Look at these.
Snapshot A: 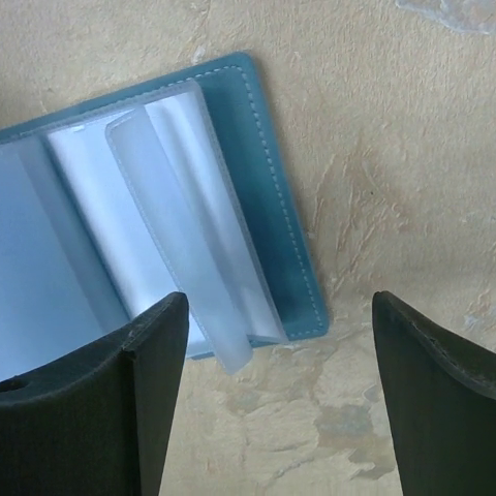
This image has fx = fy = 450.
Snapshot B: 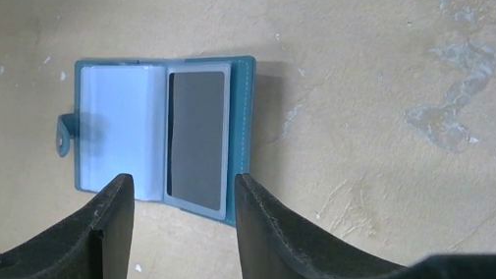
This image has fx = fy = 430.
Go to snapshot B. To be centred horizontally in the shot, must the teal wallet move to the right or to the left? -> Right
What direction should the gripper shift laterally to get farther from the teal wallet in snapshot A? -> Right
